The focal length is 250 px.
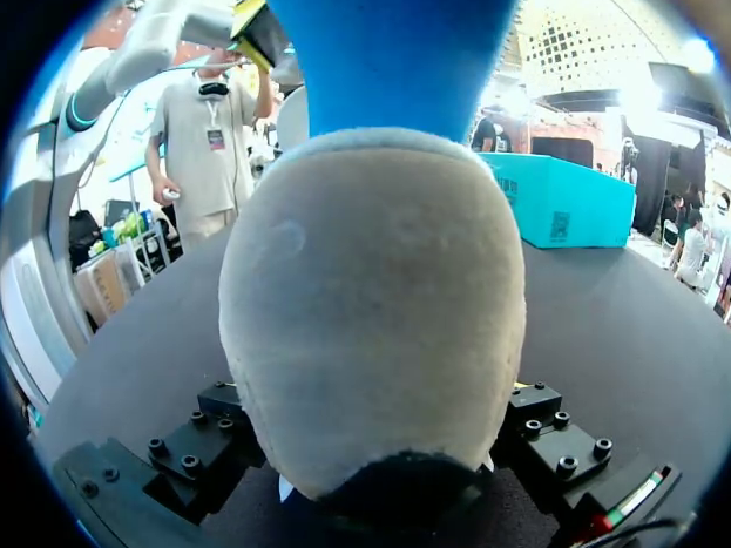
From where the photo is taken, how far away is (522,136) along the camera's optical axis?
13.297 feet

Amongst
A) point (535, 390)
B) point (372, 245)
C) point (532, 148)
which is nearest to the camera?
point (372, 245)

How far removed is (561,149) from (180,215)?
6.132m

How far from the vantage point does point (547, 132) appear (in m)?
3.656

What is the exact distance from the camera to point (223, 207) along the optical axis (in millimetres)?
830

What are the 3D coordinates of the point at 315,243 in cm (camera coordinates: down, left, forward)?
(-0.5, 0.9, 4.3)

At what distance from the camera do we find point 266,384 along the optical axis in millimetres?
45

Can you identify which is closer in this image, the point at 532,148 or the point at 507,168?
the point at 507,168

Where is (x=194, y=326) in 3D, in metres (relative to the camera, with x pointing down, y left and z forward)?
(0.049, 0.167, 0.194)

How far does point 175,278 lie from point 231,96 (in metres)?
0.939

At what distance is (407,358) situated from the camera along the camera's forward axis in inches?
1.63

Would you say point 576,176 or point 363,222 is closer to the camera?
point 363,222

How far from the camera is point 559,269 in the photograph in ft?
0.803

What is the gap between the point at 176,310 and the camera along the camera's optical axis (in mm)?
222

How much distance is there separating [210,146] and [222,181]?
162 mm

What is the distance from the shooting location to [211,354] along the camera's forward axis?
160mm

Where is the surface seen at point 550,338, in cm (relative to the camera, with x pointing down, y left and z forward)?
(4.9, -14.1, 14.5)

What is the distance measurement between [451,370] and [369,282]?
0.023m

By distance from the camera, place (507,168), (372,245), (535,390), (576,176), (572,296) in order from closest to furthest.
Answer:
(372,245) < (535,390) < (572,296) < (576,176) < (507,168)

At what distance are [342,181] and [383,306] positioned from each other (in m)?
0.023

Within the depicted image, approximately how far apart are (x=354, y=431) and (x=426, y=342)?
0.075ft

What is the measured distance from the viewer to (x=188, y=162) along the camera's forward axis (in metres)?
0.682
